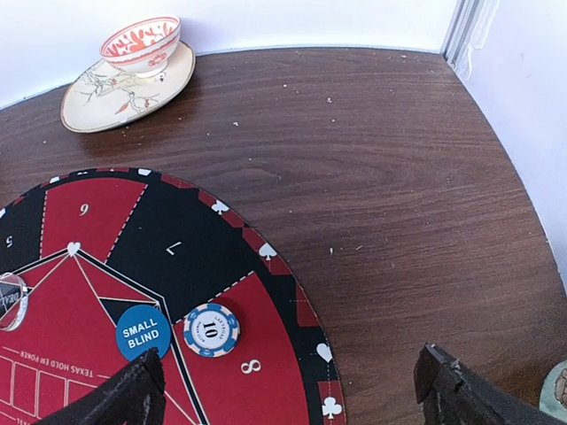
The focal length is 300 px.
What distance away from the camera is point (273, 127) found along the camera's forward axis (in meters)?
0.313

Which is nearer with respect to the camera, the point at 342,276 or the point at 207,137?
the point at 342,276

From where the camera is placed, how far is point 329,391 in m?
0.185

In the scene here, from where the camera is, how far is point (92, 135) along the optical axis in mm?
315

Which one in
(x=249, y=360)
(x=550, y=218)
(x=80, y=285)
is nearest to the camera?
(x=249, y=360)

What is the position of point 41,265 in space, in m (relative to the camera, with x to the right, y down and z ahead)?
(-0.246, 0.055, 0.227)

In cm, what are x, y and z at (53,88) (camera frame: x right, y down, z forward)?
(-40.7, -21.2, 38.2)

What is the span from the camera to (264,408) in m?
0.179

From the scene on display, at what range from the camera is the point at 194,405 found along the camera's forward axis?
0.178m

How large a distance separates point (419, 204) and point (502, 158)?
0.154 meters

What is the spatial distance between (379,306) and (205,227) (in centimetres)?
15.8

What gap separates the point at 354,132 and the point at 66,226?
1.046ft

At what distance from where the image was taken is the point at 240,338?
0.205 metres

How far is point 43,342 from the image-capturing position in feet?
0.624

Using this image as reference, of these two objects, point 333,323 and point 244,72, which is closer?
point 333,323

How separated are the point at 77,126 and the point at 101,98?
64mm

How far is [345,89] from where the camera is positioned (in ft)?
1.140
